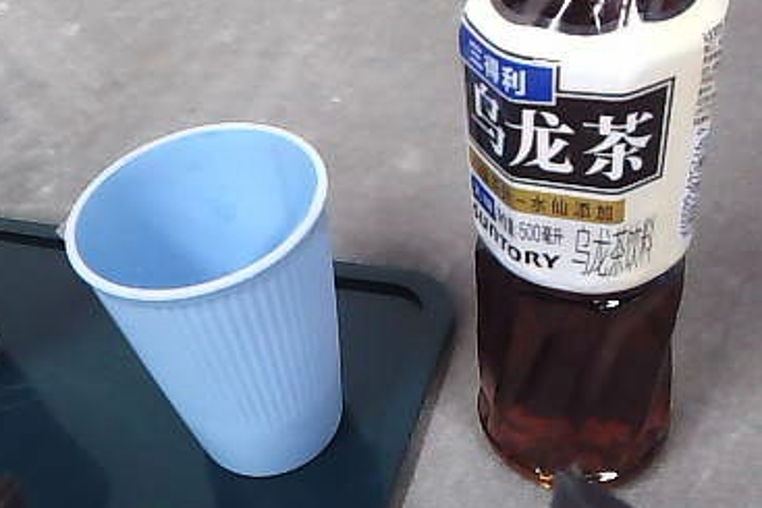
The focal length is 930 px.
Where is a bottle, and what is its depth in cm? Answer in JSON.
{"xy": [590, 34], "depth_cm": 19.6}
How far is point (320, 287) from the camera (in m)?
0.288
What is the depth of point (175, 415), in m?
0.362
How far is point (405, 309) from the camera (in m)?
0.379
